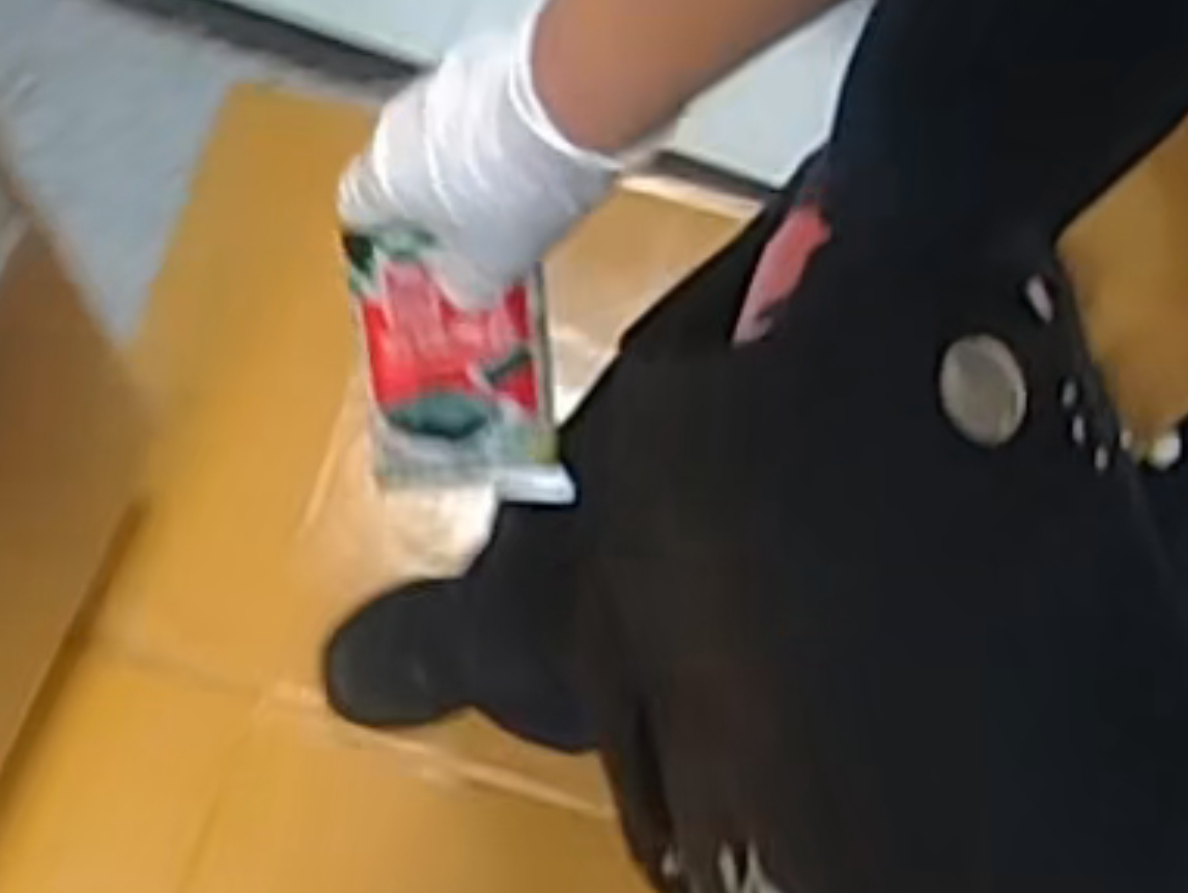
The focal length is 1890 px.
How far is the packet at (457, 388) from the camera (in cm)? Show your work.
Endpoints: (345, 237), (567, 502)
True size ≈ 13.2 cm
Size in pixels = sqrt((567 - 345)^2 + (502 - 237)^2) = 346 px
Depth = focal length * true size / size in pixels = 1890 * 13.2 / 346 = 72.1 cm
